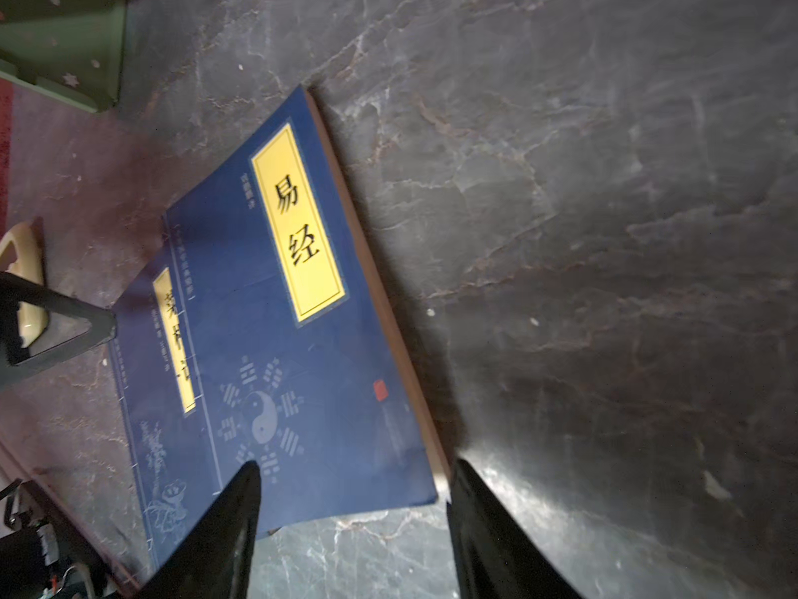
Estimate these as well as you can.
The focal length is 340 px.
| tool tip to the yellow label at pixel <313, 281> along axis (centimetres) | 8.3 |
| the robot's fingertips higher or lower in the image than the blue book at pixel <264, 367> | lower |
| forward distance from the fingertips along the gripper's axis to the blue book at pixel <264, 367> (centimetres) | 7.8 |
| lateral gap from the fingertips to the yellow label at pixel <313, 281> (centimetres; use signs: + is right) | -1.8 |
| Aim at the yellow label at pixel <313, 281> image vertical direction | up |
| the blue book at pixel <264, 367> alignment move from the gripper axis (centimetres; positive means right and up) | -4.6, -2.2 |
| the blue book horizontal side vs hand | left |
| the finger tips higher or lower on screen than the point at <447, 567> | higher |
